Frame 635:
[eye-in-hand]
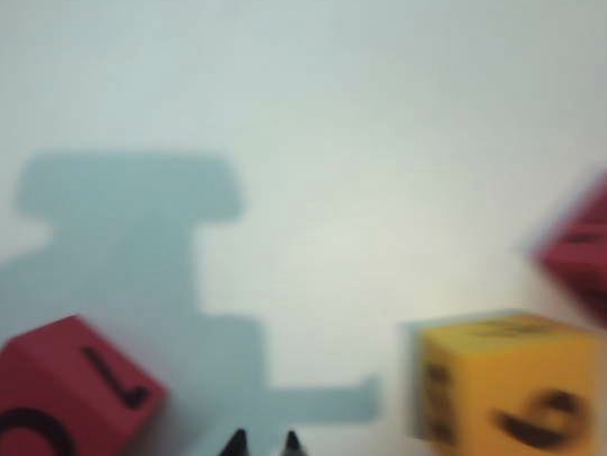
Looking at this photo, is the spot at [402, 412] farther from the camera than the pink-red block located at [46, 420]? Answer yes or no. Yes.
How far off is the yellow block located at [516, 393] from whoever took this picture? 16.4 cm.
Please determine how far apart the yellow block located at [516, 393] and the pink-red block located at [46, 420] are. 15.1 cm.
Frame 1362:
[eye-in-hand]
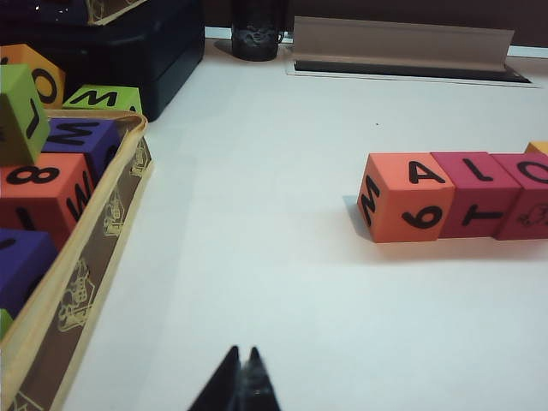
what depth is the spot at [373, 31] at 65.3 cm.
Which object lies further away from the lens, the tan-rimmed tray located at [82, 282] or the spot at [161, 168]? The spot at [161, 168].
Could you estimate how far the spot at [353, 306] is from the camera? 25.4 cm.
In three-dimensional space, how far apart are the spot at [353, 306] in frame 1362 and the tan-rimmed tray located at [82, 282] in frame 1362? 16.4 cm.
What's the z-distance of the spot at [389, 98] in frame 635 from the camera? 20.9 cm.
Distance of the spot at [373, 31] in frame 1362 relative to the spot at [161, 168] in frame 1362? 46.7 cm.
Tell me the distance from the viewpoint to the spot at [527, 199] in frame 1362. 29.1 cm.
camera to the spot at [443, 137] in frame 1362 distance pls 44.9 cm.
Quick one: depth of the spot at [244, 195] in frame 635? 21.0 cm.
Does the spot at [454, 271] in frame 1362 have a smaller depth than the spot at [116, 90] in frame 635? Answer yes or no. No.
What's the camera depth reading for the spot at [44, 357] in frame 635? 16.7 cm.
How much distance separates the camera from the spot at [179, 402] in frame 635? 21.3 cm.
